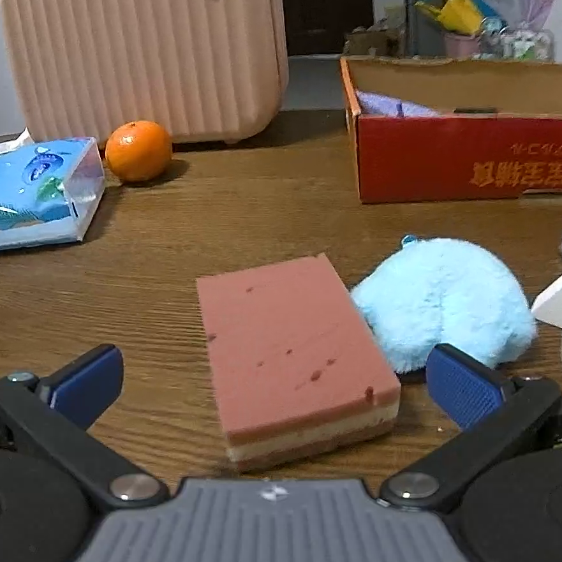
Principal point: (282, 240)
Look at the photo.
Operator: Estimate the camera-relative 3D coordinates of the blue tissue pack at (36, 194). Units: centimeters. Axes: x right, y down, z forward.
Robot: (-18.1, -2.8, 32.8)
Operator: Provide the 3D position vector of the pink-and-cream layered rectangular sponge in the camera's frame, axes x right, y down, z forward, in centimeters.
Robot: (1.0, 5.8, 18.2)
